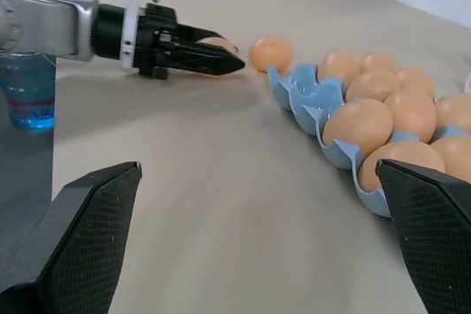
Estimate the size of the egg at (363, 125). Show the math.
Real size ≈ 4.1 cm
Edges: (331, 117), (390, 133)
Size in the image = √((390 - 331)² + (133 - 117)²) = 61 px
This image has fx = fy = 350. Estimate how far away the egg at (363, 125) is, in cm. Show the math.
Distance from the camera = focal length × real size / size in the image = 350 × 4.1 / 61 = 23.5 cm
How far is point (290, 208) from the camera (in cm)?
22.0
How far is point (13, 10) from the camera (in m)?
0.264
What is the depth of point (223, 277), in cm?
17.3
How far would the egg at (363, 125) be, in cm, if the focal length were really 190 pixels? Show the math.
Distance from the camera = focal length × real size / size in the image = 190 × 4.1 / 61 = 12.8 cm
